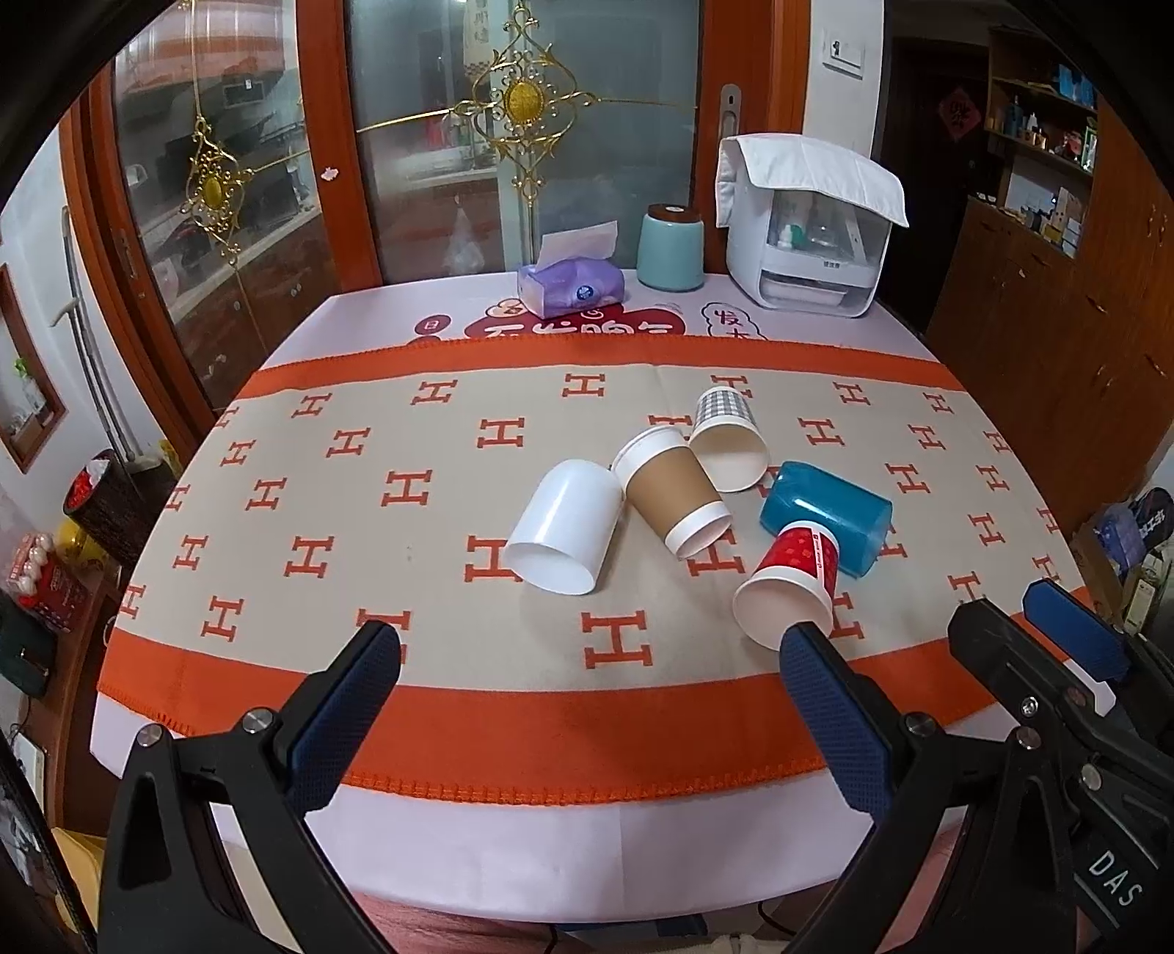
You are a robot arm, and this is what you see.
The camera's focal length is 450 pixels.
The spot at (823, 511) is 4.8cm above the work surface.
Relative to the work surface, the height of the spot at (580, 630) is 0.0cm.
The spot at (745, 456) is 3.2cm above the work surface.
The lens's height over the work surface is 29.6cm.
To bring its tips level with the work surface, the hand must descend 17.4cm.
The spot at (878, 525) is 5.3cm above the work surface.
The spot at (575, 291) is 3.5cm above the work surface.
